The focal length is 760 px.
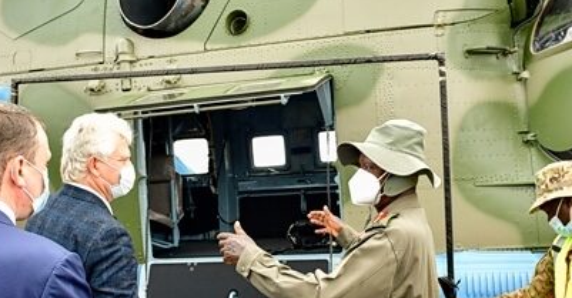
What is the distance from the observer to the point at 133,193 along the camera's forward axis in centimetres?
548

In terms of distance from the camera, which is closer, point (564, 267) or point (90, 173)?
point (90, 173)

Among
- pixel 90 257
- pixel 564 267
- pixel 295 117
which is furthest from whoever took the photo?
pixel 295 117

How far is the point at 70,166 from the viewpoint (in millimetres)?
2760

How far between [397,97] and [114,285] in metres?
3.19

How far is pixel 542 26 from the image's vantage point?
5.49 metres

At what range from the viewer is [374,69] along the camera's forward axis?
5352 mm

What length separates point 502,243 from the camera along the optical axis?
510 centimetres

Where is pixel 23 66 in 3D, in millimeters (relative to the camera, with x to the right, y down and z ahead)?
(-2156, -680, 6237)

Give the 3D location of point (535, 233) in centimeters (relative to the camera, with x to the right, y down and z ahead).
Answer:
(167, 56, 507)

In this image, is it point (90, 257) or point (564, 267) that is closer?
point (90, 257)

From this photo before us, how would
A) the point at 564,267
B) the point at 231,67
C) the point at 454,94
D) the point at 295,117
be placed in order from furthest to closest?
the point at 295,117
the point at 454,94
the point at 231,67
the point at 564,267

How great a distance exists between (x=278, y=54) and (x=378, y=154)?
8.79ft

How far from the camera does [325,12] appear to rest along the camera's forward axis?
563cm

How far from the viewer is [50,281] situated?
178cm

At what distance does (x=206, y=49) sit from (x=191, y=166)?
1.36 m

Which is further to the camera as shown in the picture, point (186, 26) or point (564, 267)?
point (186, 26)

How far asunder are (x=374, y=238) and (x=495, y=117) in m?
2.71

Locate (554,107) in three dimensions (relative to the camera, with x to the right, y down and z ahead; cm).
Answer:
(185, -29, 522)

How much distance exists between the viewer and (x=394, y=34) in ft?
17.9

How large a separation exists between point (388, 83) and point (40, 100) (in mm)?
2752

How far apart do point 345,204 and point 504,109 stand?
1.30 meters

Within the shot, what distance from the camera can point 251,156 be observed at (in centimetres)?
657
